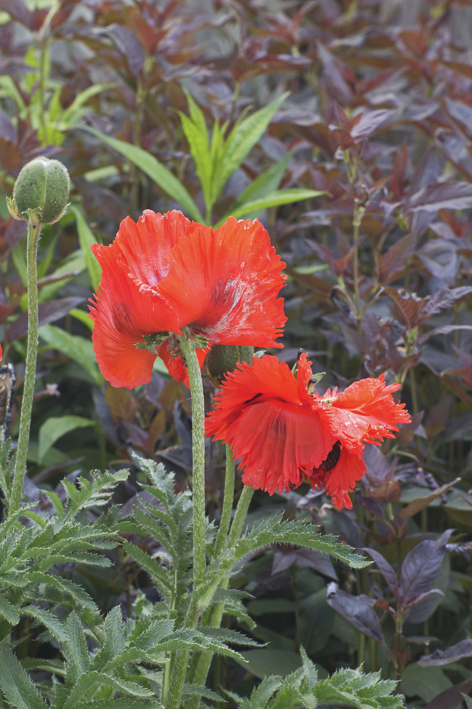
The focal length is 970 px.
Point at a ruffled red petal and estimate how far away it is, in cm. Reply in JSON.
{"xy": [125, 323], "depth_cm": 49.1}
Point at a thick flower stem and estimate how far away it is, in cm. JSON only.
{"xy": [30, 365], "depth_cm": 52.5}
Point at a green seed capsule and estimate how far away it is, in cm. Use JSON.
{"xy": [40, 192], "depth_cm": 51.6}
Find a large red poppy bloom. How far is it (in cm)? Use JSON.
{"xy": [301, 427], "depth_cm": 48.7}
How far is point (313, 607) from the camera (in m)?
0.780
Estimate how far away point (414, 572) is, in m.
0.659
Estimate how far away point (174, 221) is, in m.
0.501
